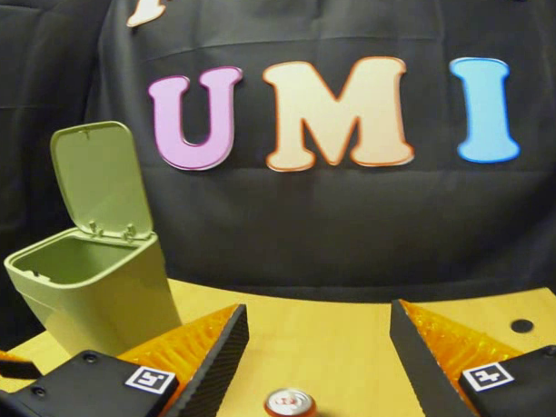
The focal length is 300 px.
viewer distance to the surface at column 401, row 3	54 centimeters
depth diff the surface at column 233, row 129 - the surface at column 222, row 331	60 centimeters
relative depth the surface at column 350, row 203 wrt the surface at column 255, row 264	-10 centimeters
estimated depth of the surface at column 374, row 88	61 centimeters
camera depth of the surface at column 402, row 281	69 centimeters
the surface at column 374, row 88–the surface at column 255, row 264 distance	58 centimeters
